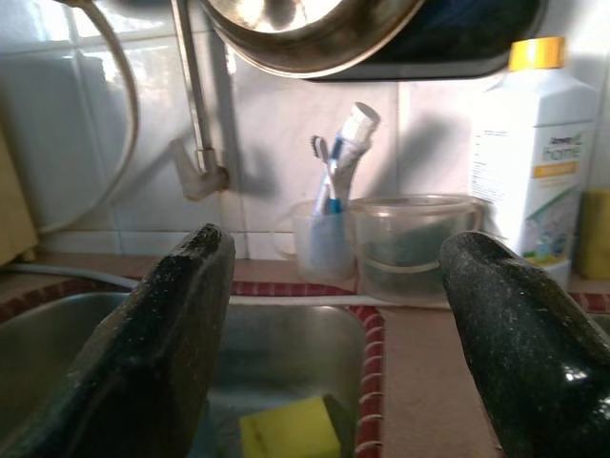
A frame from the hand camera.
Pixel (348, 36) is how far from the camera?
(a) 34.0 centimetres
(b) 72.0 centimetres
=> a
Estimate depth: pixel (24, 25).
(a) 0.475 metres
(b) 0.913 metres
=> a
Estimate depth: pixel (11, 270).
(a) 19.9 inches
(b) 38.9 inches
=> a
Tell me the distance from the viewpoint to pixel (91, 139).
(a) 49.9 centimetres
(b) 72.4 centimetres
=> a
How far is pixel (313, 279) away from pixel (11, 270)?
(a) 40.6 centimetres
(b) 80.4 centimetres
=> a
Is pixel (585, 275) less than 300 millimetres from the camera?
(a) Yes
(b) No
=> b
